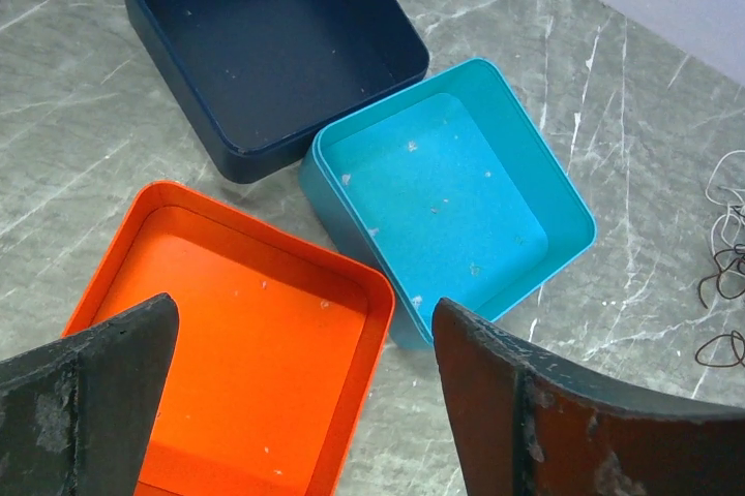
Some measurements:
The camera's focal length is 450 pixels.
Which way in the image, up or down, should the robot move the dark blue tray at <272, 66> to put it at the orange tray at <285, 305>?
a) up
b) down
b)
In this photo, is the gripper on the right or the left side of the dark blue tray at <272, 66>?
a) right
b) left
a)
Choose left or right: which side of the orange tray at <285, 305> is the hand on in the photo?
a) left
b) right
b)
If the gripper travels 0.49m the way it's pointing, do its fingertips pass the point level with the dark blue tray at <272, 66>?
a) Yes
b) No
a)
